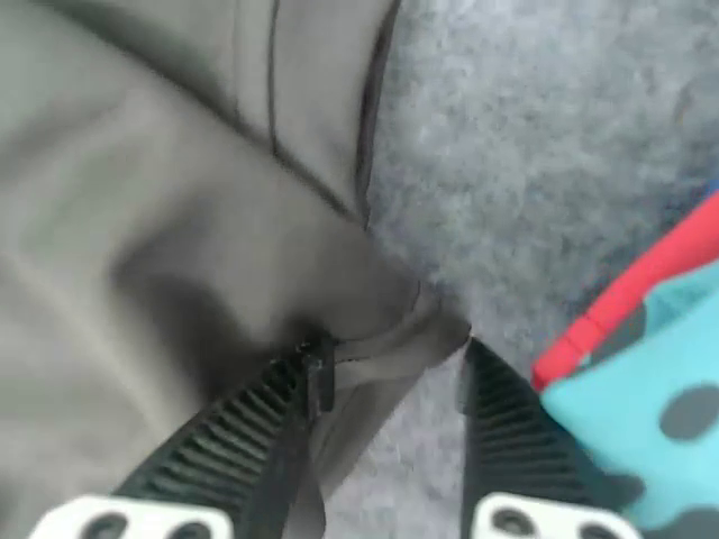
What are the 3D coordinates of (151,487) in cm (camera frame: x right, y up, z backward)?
(-3.3, -3.5, -8.2)

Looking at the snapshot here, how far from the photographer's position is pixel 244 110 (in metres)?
0.117

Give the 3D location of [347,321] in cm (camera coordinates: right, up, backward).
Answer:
(-0.2, -1.4, -13.2)

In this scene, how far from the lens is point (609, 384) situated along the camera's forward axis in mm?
91

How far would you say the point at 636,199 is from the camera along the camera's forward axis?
0.123m

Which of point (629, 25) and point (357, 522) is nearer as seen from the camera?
point (629, 25)

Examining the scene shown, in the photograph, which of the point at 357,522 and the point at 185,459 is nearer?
the point at 185,459

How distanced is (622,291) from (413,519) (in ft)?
0.353

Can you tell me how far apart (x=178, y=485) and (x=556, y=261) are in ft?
0.329

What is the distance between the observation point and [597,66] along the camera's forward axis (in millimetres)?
112

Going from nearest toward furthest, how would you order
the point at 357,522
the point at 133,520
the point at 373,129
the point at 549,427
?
the point at 133,520 → the point at 549,427 → the point at 373,129 → the point at 357,522

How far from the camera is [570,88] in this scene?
0.114m

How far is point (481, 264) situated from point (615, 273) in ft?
0.112

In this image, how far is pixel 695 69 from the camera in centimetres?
11.1

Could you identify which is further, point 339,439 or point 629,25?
point 339,439

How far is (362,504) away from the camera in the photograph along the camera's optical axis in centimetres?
16.8

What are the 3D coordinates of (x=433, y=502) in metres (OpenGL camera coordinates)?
(0.025, -0.077, -0.167)

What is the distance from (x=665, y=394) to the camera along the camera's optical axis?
86mm

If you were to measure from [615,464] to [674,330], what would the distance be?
2.6 cm

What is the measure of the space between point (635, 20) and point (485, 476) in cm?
9.8

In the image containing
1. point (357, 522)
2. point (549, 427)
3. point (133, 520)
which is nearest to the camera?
point (133, 520)

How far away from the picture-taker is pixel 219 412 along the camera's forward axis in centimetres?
10.0
